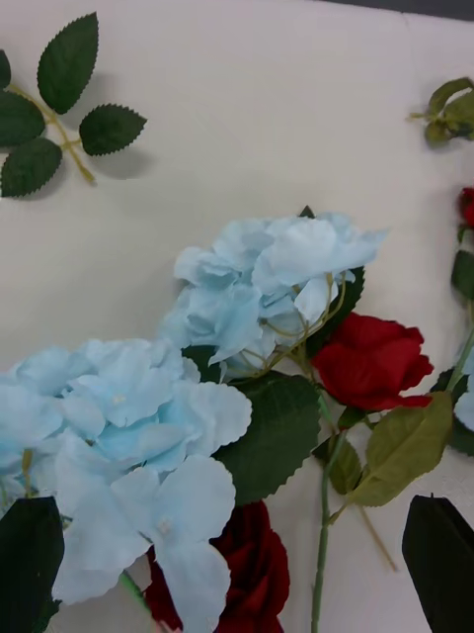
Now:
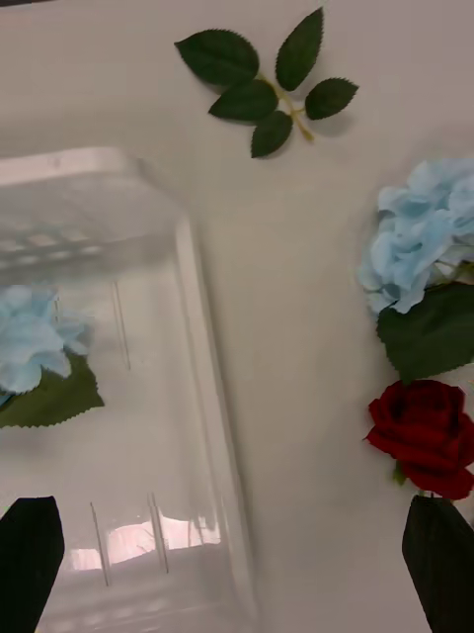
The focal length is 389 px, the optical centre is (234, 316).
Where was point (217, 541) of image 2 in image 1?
out of view
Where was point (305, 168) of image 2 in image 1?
[83, 217]
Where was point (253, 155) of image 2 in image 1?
[3, 193]
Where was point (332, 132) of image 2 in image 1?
[122, 173]
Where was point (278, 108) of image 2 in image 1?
[45, 135]
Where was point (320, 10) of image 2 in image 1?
[94, 16]
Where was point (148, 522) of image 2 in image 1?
out of view
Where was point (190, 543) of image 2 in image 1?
out of view
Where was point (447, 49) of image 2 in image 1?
[263, 99]
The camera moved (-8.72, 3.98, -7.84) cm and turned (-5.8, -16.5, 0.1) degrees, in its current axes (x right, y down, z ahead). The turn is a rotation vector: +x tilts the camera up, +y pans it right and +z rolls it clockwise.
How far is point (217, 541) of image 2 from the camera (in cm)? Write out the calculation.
In image 1: out of view, so can't triangulate
Depth ≈ 32.8 cm
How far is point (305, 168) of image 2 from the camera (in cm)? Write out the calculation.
In image 1: (83, 217)
Lens distortion: small
Without the rotation = (83, 217) rotated by (5.8, 16.5, -0.1) degrees = (199, 182)
Parallax in x = 199 − 305 = -106 px
Pixels from centre = 199 − 234 = -35 px
Depth = (focal length × move right − pixels from centre × move ahead) ÷ parallax = (389 × (-8.72) − (-35) × (-7.84)) ÷ (-106) = (-3392.08 − 274.4) ÷ (-106) = -3666.48 ÷ (-106) = 34.6 cm
